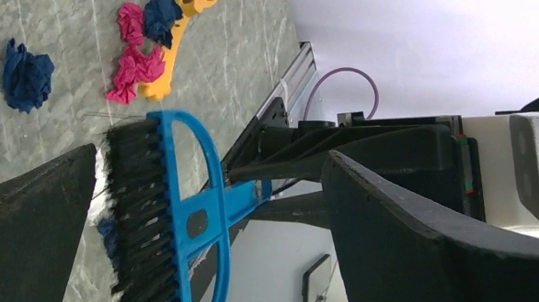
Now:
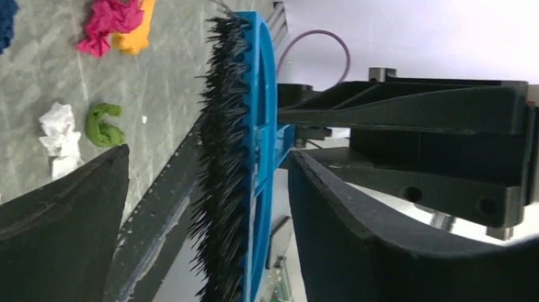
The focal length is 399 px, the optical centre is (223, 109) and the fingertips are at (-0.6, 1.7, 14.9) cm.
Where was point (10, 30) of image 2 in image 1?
[47, 86]
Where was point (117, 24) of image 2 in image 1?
[141, 75]
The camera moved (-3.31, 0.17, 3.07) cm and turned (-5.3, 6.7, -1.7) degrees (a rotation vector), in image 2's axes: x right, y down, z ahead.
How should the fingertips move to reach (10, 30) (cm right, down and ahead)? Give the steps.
Same point in image 1: (47, 86)
Lens distortion: small
Without the rotation = (47, 86) rotated by (5.3, -6.7, 1.7) degrees = (-13, 40)
Disparity in x = -13 - 10 = -23 px
Pixels from centre = -13 - 223 = -236 px
Depth = (focal length * move right - pixels from centre * move ahead) / disparity = (399 * (-3.31) - (-236) * 3.07) / (-23) = (-1320.69 - (-724.52)) / (-23) = -596.17 / (-23) = 25.9 cm
Right of the camera ≈ -14.0 cm
Down from the camera ≈ -5.1 cm
From the fingertips = (right, down, depth) - fingertips = (-14.0, -5.1, 25.9) - (-0.6, 1.7, 14.9) = (-13.4, -6.8, 11.0) cm
Would closing now pinch that exact spot? no
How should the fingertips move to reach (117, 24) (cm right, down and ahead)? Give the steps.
Same point in image 1: (141, 75)
Lens distortion: small
Without the rotation = (141, 75) rotated by (5.3, -6.7, 1.7) degrees = (91, 32)
Disparity in x = 91 - 117 = -26 px
Pixels from centre = 91 - 223 = -132 px
Depth = (focal length * move right - pixels from centre * move ahead) / disparity = (399 * (-3.31) - (-132) * 3.07) / (-26) = (-1320.69 - (-405.24)) / (-26) = -915.45 / (-26) = 35.2 cm
Right of the camera = (x - centre x) * depth / focal length = (117 - 223) * 35.2 / 399 = -9.4 cm
Down from the camera = (y - centre y) * depth / focal length = (24 - 109) * 35.2 / 399 = -7.5 cm
From the fingertips = (right, down, depth) - fingertips = (-9.4, -7.5, 35.2) - (-0.6, 1.7, 14.9) = (-8.8, -9.2, 20.3) cm
Would closing now pinch that exact spot? no
